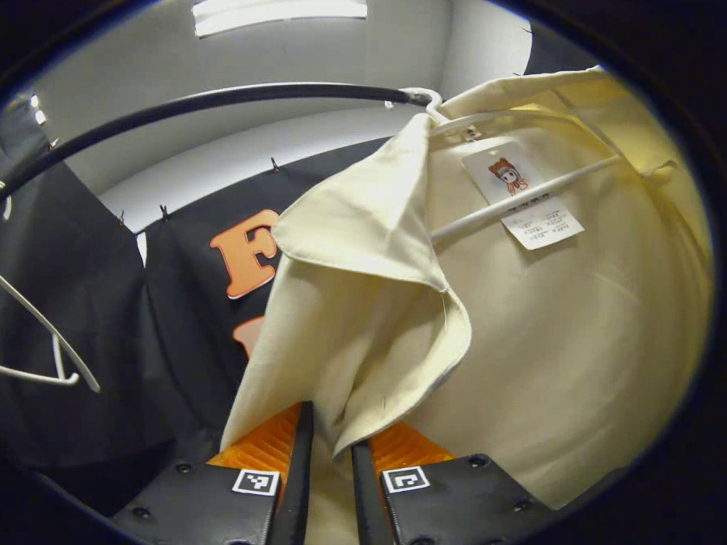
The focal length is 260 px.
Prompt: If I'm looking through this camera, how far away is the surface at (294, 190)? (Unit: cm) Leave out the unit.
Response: 92.4

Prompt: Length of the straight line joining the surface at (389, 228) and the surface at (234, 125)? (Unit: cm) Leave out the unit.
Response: 183.0

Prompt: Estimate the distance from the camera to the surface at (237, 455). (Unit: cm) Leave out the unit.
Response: 6.6

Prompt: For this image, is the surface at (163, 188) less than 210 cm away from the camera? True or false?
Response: true

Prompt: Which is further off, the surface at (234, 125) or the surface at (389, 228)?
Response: surface at (234, 125)

